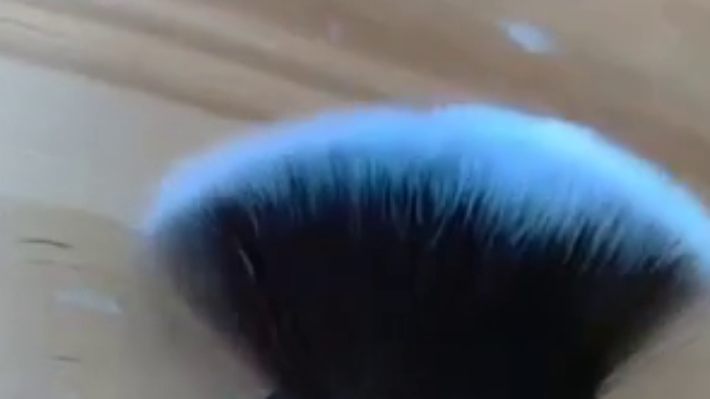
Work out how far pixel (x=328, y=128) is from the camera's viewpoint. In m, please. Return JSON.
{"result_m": 0.093}
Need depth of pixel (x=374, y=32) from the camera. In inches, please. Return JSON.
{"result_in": 3.6}
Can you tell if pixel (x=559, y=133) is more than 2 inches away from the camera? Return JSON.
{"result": true}
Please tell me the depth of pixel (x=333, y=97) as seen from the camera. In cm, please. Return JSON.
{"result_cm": 9.4}
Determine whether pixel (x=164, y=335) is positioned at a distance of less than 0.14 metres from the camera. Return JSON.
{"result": true}
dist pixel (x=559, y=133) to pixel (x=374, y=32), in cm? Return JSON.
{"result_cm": 2.5}
